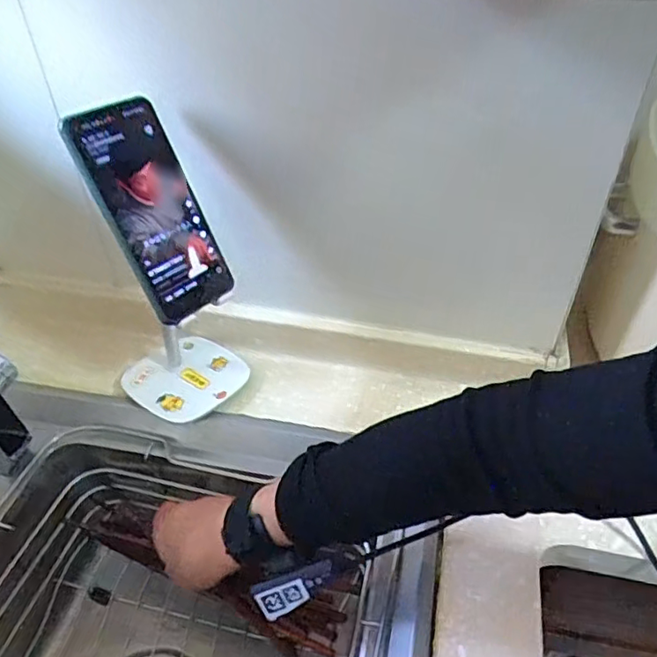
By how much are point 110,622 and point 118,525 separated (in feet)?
0.304

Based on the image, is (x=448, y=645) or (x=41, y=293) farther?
(x=41, y=293)

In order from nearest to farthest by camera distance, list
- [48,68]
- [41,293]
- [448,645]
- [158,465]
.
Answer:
[448,645]
[48,68]
[158,465]
[41,293]

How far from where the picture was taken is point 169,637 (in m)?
0.560

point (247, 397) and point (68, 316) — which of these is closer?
point (247, 397)

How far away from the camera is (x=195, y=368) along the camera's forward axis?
586 mm

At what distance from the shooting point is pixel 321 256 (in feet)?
1.963

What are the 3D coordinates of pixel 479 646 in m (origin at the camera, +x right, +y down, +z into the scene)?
(0.106, 0.224, 0.393)

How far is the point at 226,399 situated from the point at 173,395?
0.051 metres

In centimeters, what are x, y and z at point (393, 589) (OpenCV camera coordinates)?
(4.9, 19.6, 42.3)

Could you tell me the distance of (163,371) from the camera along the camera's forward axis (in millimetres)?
577

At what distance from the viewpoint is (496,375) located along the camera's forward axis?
554mm

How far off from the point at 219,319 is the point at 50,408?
185 mm

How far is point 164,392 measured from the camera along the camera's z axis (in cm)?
55.5

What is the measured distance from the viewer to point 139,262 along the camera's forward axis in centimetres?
44.6

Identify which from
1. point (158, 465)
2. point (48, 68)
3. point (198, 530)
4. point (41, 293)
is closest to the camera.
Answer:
point (198, 530)

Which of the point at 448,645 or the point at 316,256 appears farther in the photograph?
the point at 316,256

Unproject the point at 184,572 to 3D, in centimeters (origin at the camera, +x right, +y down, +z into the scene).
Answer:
(-11.3, 19.2, 44.7)

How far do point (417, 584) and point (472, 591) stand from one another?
0.136ft

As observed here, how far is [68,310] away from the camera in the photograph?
64.4 cm

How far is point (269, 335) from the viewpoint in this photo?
0.596m

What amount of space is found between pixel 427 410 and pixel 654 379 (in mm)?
134

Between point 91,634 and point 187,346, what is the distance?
29.1 centimetres
